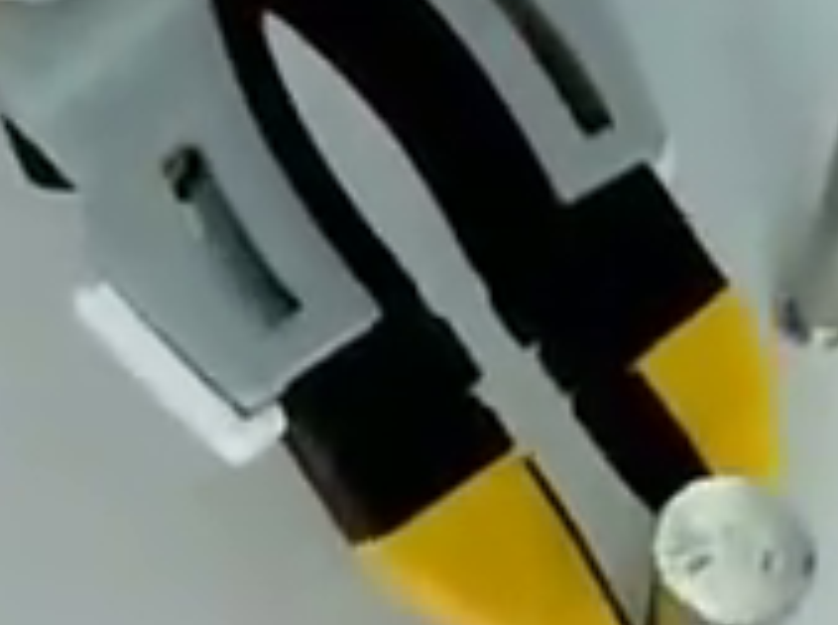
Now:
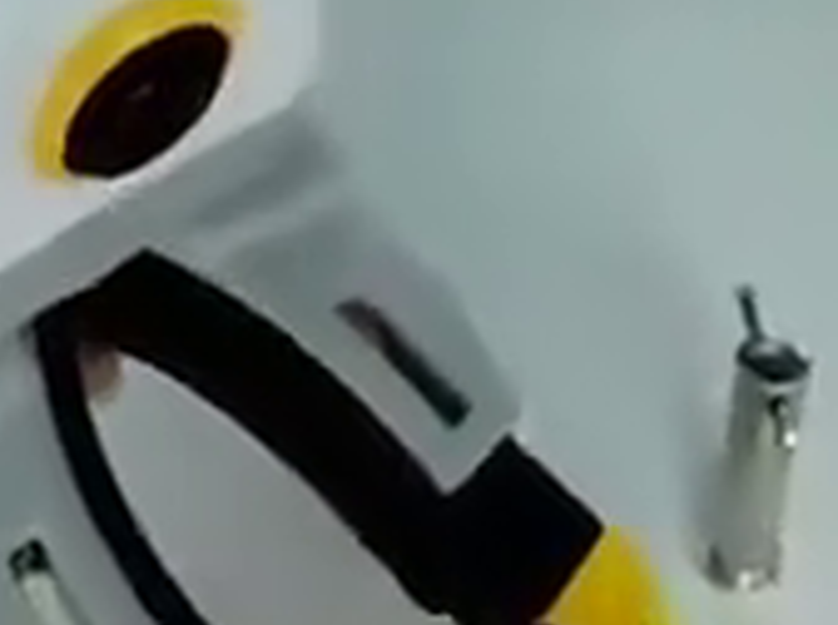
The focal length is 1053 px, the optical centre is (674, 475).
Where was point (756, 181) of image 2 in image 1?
out of view
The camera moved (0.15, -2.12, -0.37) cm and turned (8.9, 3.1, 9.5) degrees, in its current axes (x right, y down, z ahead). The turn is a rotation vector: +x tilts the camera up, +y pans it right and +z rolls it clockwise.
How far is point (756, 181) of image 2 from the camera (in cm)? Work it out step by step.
Same point in image 1: out of view, so can't triangulate
Estimated depth ~ 31.7 cm
